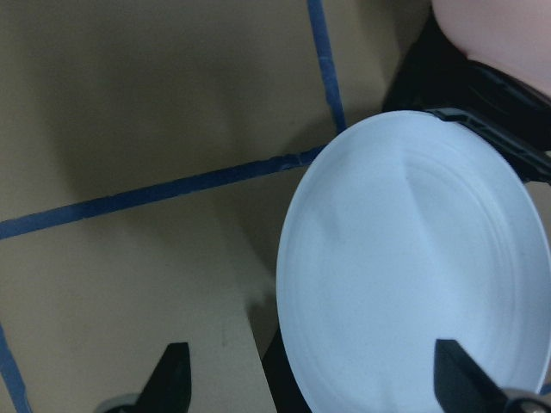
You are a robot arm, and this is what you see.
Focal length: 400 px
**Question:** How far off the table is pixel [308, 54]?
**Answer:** 0.0 inches.

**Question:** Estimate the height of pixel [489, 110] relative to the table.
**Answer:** 1.8 inches.

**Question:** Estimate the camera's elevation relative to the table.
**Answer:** 9.9 inches.

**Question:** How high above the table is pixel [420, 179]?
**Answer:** 1.1 inches.

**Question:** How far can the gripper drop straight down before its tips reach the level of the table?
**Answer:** 4.2 inches.

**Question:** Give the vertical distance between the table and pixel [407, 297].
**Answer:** 1.2 inches.

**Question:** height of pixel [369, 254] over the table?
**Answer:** 1.2 inches.

